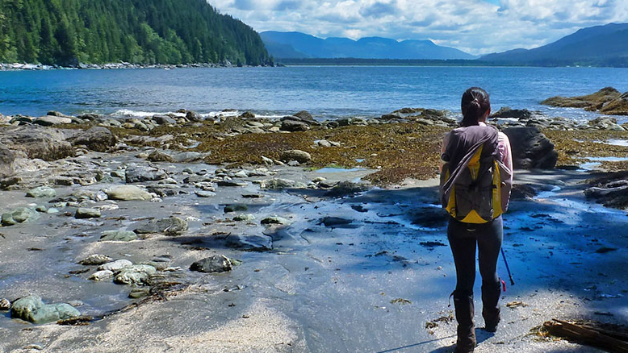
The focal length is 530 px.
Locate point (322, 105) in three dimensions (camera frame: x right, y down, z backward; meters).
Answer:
(0.76, -5.98, -44.58)

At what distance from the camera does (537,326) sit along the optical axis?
4.63m

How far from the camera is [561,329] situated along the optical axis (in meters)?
4.38

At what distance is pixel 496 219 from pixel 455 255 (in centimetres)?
44

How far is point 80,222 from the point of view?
339 inches

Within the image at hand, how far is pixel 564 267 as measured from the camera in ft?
20.1

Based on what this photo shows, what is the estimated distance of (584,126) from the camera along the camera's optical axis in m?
27.1

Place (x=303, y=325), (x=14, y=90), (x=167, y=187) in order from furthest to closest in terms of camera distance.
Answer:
(x=14, y=90)
(x=167, y=187)
(x=303, y=325)

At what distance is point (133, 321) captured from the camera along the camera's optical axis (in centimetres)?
498

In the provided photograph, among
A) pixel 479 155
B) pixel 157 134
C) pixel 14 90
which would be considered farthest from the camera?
pixel 14 90

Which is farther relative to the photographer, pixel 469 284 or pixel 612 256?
pixel 612 256

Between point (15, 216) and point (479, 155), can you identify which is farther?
point (15, 216)

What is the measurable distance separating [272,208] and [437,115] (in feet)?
79.8

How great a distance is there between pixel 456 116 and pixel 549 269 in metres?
29.0

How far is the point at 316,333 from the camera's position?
15.6ft

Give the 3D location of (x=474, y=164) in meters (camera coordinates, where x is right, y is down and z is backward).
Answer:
(1.23, -0.09, -3.99)

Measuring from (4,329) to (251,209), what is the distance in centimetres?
518

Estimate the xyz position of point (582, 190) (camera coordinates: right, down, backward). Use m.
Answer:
(5.46, 0.29, -10.38)

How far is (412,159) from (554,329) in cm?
1111

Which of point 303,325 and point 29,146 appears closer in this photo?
point 303,325

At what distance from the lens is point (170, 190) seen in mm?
11166

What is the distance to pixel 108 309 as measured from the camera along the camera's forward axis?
530 centimetres

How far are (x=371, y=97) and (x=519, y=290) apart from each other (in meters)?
52.3
